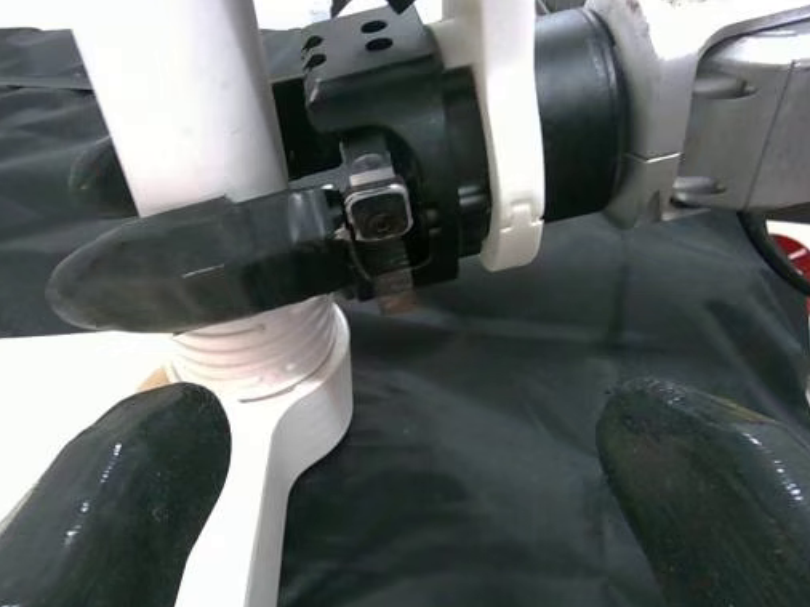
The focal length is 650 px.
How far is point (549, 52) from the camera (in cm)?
13.1
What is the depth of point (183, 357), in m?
0.200
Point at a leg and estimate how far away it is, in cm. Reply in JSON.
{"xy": [186, 93], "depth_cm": 13.4}
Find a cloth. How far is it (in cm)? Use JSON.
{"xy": [482, 526], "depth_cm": 21.8}
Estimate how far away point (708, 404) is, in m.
0.078
